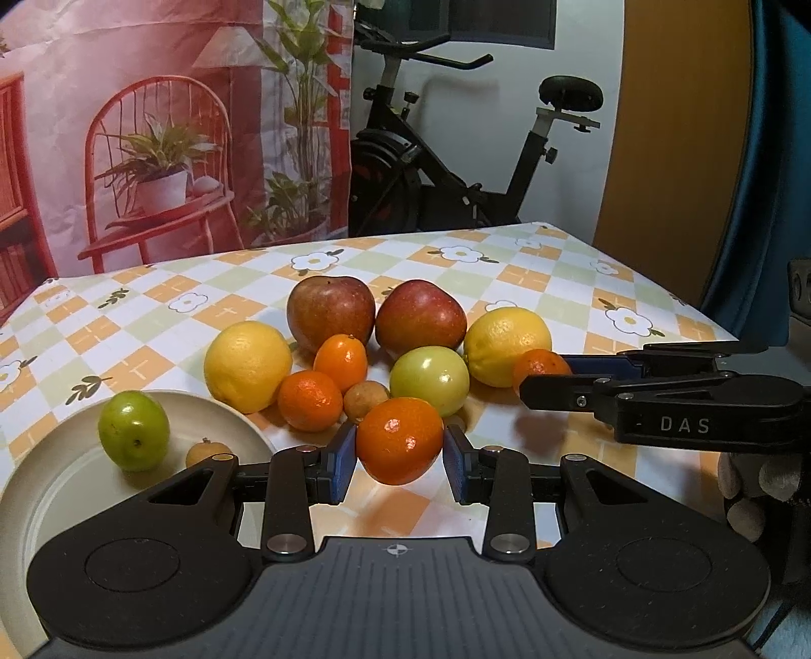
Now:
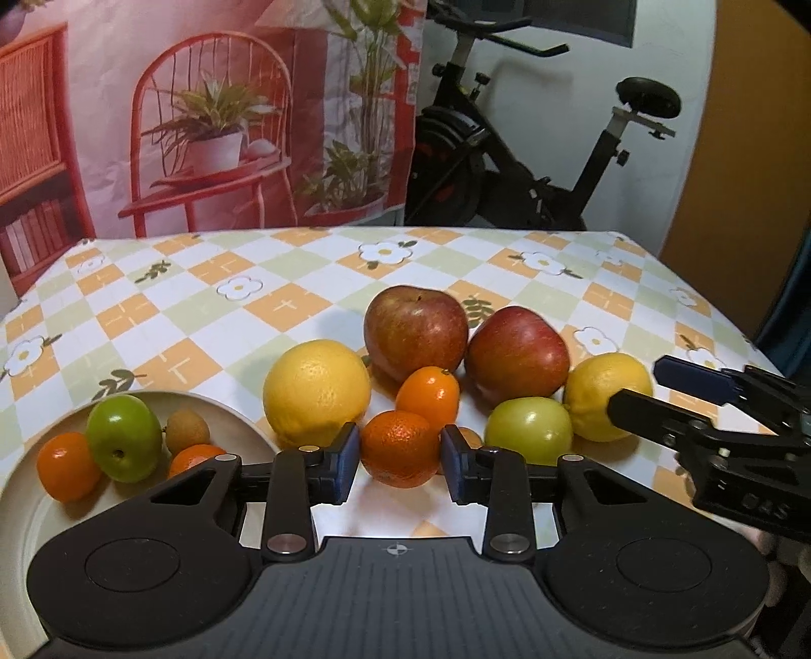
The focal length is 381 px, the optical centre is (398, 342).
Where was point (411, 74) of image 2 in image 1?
[343, 100]
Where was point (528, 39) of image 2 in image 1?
[453, 54]
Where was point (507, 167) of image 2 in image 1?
[440, 179]
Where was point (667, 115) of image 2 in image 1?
[590, 108]
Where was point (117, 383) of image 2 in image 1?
[87, 387]
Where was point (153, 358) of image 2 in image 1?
[117, 364]
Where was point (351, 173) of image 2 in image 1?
[292, 201]
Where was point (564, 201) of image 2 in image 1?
[498, 204]
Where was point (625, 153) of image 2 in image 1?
[553, 151]
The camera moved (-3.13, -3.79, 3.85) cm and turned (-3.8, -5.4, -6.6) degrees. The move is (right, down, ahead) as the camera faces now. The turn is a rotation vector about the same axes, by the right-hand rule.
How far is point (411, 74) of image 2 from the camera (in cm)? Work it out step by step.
In image 1: (343, 100)
Lens distortion: too large to triangulate
Estimated depth ≈ 100.8 cm
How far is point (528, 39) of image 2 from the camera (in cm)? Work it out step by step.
In image 1: (453, 54)
Lens distortion: too large to triangulate
Estimated depth ≈ 103.4 cm
